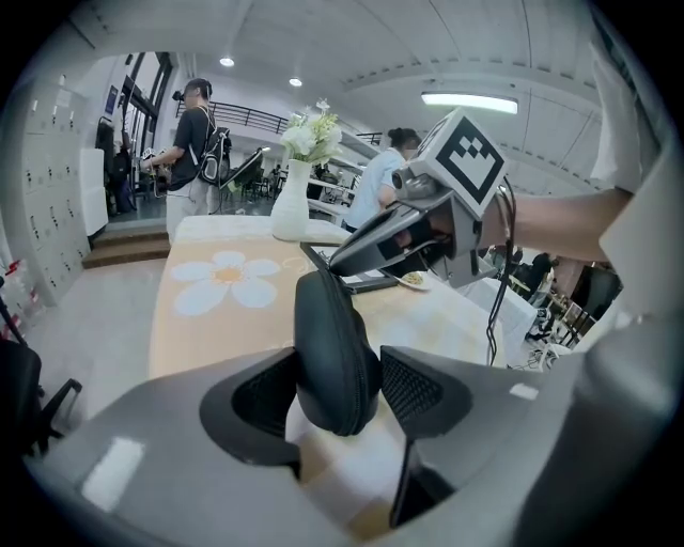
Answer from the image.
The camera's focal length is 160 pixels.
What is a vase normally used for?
Holding flowers
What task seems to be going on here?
Handling a dark zippered case with grippers
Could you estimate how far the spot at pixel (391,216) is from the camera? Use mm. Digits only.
148
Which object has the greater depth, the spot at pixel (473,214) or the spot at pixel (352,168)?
spot at pixel (352,168)
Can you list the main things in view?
Grippers, dark case, table, vase of flowers, people, lockers, chairs
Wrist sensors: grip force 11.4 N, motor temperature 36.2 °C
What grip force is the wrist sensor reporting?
The reported grip force is 11.4 N.
